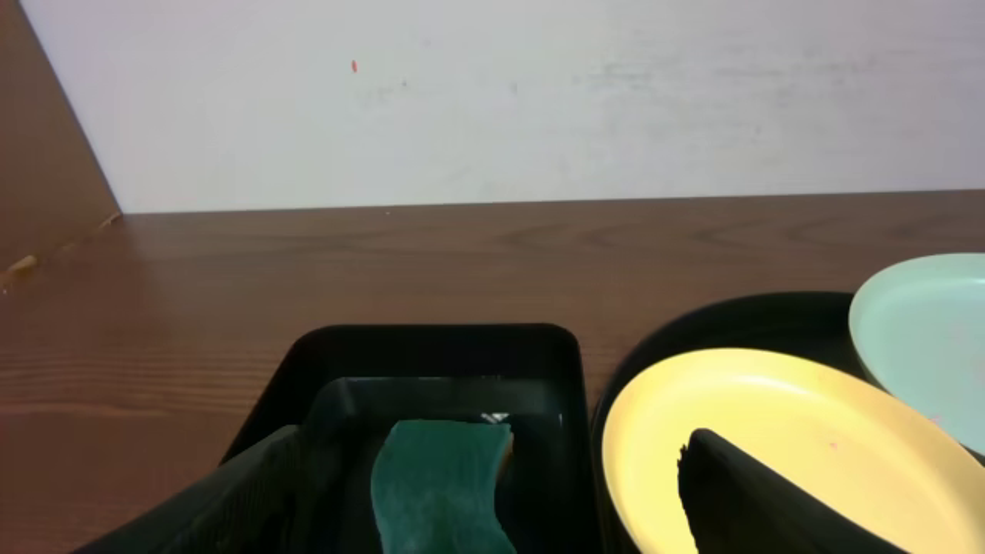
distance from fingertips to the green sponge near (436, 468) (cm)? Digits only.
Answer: 17
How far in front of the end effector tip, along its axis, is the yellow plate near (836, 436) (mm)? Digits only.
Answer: 146
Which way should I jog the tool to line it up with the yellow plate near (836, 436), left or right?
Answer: right
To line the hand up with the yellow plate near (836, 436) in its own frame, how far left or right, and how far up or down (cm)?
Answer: 20 right, 14 down
